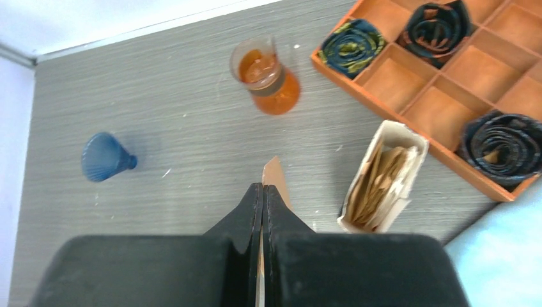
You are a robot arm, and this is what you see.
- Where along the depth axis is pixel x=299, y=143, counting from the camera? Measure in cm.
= 49
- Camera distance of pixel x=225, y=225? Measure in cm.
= 9
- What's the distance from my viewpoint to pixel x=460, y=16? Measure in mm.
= 377
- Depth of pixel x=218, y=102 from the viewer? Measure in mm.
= 552
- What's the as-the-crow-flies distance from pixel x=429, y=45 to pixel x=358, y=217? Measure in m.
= 0.27
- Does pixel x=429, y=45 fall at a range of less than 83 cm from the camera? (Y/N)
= Y.
